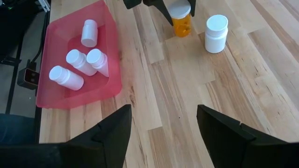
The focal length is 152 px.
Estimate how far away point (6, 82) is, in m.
1.882
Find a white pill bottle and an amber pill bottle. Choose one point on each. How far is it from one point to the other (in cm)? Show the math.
White pill bottle: pixel (216, 33), depth ≈ 26.5 cm
Amber pill bottle: pixel (182, 23), depth ≈ 31.3 cm
Offset in the image plane ≈ 6.2 cm
Depth offset = 31.3 - 26.5 = 4.8 cm
Total distance = √(offset in the image plane² + depth offset²) = √(6.2² + 4.8²) = 7.8 cm
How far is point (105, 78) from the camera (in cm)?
38.1
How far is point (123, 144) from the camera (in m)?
0.085
